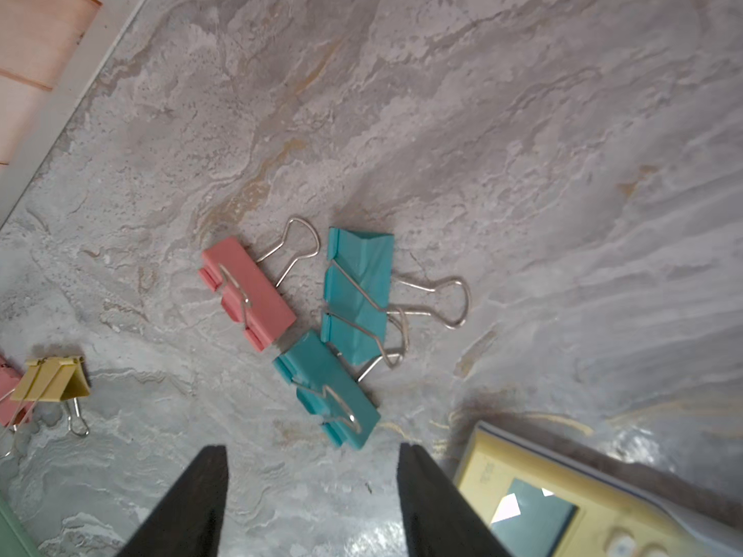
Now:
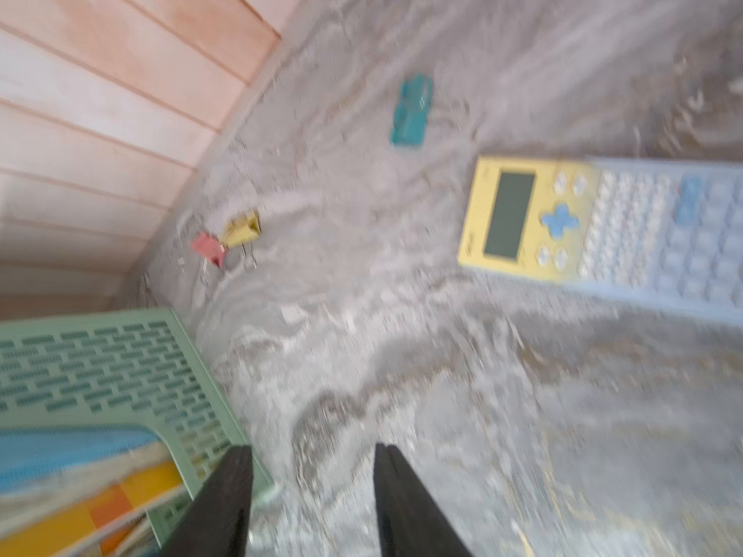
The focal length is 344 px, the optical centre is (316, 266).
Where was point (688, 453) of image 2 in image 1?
out of view
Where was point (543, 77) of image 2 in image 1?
[615, 307]
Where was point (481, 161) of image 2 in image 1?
[478, 446]
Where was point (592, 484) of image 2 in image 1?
out of view
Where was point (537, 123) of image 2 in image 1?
[588, 388]
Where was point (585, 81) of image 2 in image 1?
[695, 345]
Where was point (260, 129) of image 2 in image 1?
[70, 205]
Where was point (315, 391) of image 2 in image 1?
out of view
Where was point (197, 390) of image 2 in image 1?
out of view
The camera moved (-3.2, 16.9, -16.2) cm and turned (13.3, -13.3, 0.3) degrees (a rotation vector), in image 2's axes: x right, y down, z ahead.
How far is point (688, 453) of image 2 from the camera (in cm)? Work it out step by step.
In image 1: out of view, so can't triangulate
Depth ≈ 20.7 cm
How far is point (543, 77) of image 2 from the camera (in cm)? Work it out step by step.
In image 1: (615, 307)
Lens distortion: small, but non-square pixels can throw off triangulation
Depth ≈ 25.4 cm
